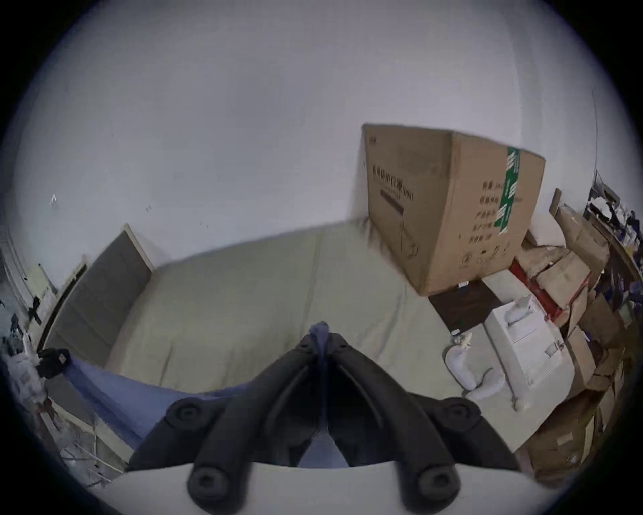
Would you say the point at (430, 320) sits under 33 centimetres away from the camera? No.
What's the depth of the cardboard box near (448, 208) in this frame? 38.3 centimetres.
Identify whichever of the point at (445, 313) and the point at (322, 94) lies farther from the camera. The point at (322, 94).
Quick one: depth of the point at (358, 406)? 6.1 centimetres.
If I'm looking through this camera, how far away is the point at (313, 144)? 78.5 centimetres.
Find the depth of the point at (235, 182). 83.6 centimetres.
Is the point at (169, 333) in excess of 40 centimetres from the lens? Yes.
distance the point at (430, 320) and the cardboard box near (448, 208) 33.1 centimetres.
